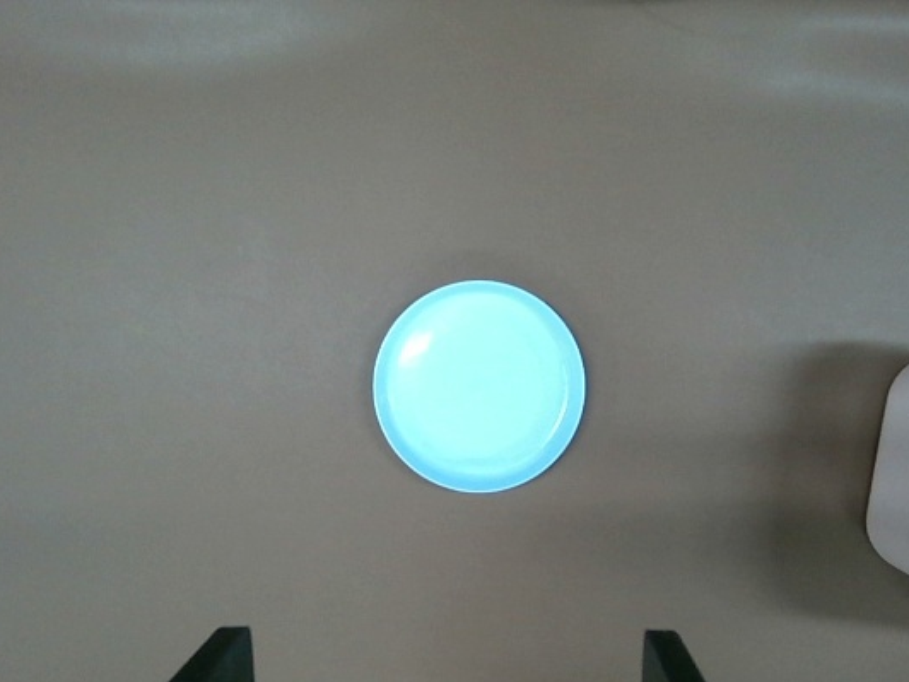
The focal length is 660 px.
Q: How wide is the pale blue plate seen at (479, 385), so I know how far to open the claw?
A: 18.8 centimetres
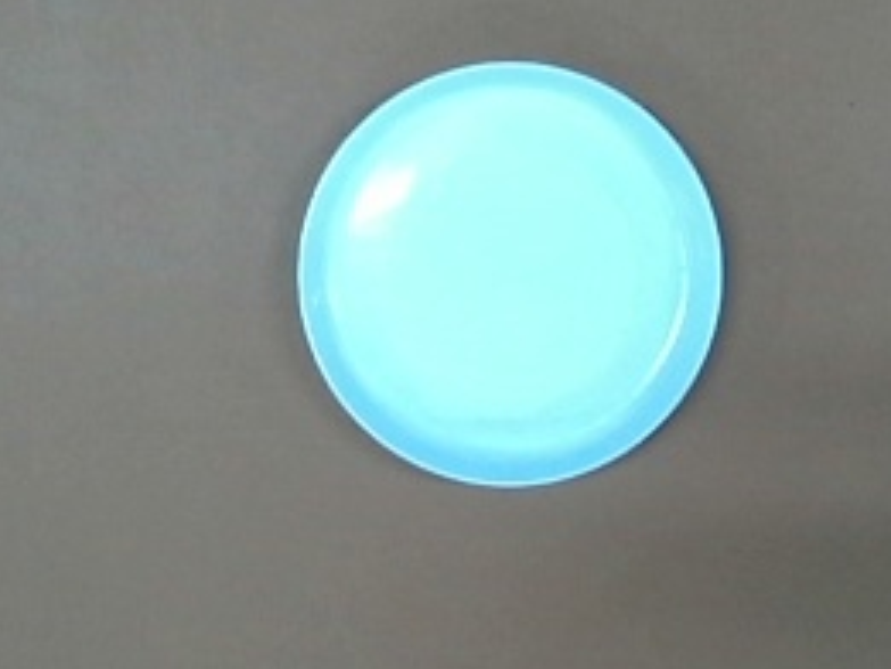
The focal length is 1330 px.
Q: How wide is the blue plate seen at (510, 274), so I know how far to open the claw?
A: 18.8 centimetres
